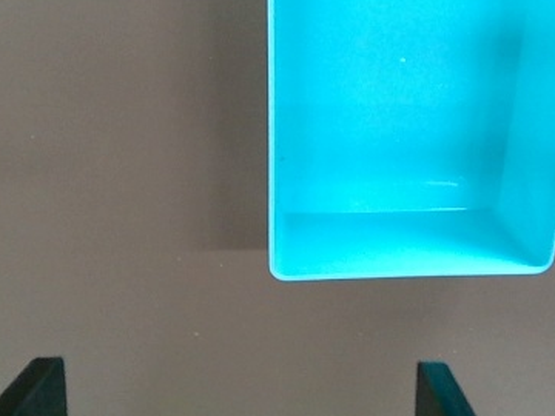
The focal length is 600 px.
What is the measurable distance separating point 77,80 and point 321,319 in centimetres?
34.3

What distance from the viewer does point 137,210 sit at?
0.578 m

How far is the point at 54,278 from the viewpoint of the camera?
1.994ft

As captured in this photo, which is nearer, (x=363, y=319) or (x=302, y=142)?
(x=302, y=142)

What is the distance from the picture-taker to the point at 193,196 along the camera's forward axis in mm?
574

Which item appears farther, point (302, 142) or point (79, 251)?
point (79, 251)

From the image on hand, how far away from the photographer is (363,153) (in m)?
0.563

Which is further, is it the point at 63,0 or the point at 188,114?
the point at 188,114

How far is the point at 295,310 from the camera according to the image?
63.7 cm

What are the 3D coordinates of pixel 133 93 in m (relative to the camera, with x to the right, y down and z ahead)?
(-0.129, -0.103, 0.527)

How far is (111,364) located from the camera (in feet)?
2.157

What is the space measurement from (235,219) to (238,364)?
0.579 ft

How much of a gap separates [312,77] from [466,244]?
204 mm

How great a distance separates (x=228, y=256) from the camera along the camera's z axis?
23.80 inches

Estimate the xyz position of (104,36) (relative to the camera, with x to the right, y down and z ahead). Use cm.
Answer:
(-14.9, -14.8, 50.4)

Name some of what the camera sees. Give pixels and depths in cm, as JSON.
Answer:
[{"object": "empty bin", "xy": [532, 63], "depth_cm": 50.5}]

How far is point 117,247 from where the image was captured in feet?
1.952

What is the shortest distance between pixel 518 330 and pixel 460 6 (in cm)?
36.2
